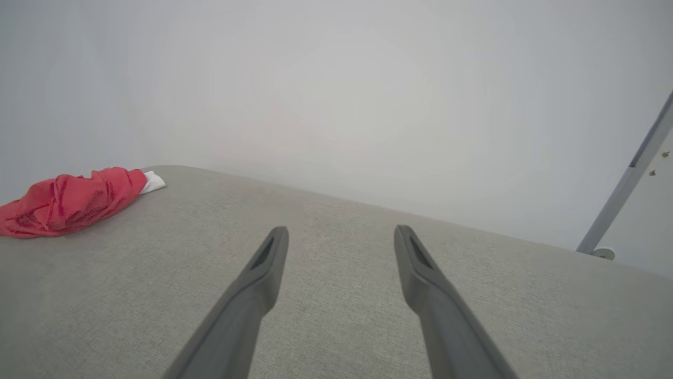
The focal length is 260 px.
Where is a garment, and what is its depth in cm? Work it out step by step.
Location: (68, 202)
Edge pixels: (71, 175), (88, 226)
Size in pixels = sqrt((88 - 71)^2 + (226 - 175)^2) = 54 px
Physical size ≈ 7.9 cm
Depth = focal length * physical size / size in pixels = 260 * 7.9 / 54 = 38.0 cm
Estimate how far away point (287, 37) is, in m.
0.529
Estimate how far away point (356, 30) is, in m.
0.483
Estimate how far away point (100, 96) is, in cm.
79.6
